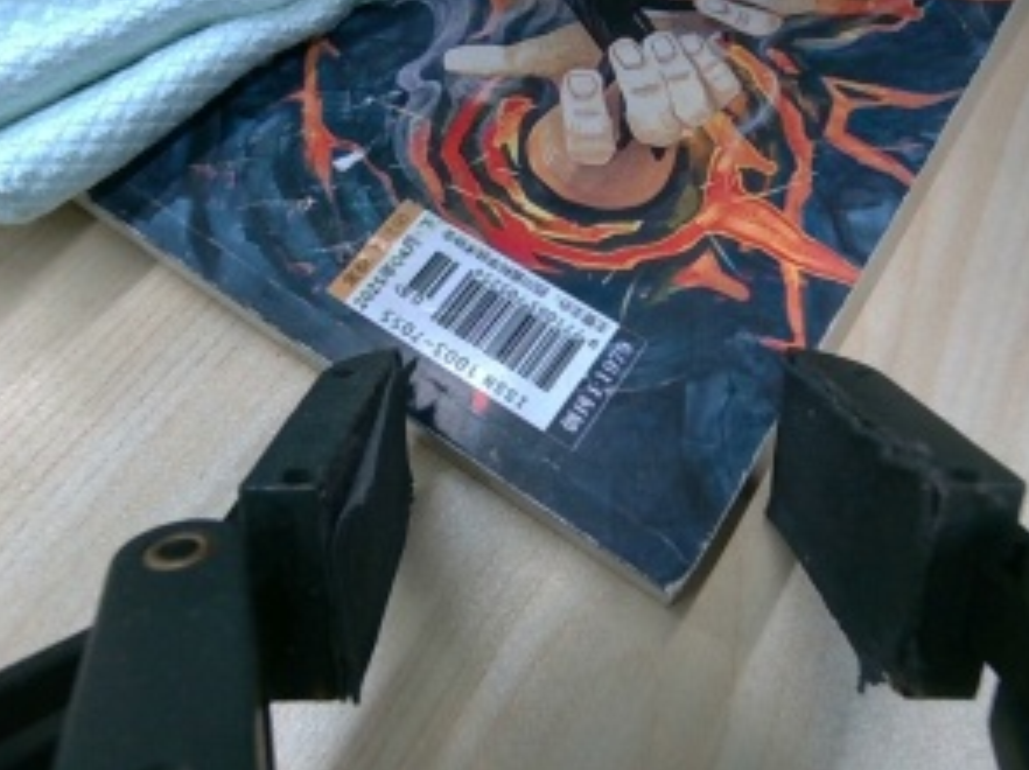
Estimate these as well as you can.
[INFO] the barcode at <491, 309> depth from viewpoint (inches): 4.4
